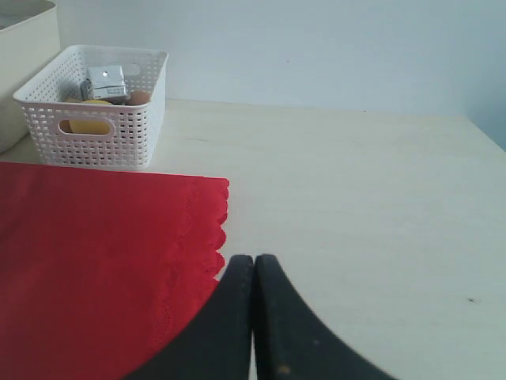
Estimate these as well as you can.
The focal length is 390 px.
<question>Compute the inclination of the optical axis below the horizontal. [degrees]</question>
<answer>about 36 deg</answer>
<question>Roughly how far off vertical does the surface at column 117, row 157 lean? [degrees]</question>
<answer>about 5 deg</answer>
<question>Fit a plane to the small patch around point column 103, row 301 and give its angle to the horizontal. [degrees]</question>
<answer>about 0 deg</answer>
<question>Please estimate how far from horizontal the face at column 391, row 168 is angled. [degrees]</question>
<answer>about 0 deg</answer>
